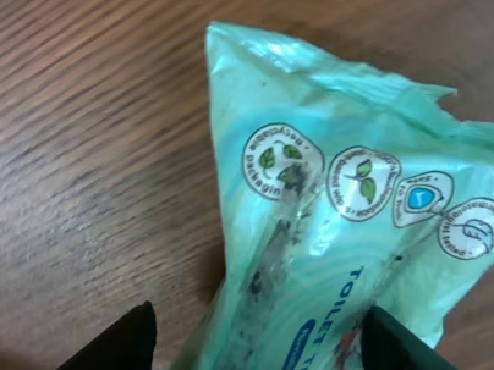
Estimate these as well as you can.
In the gripper's frame, the green packet at <382, 193> sits relative to its pointing line, up or down, at 3.5 cm up.
Relative to the gripper, the green packet at <382, 193> is on the right.
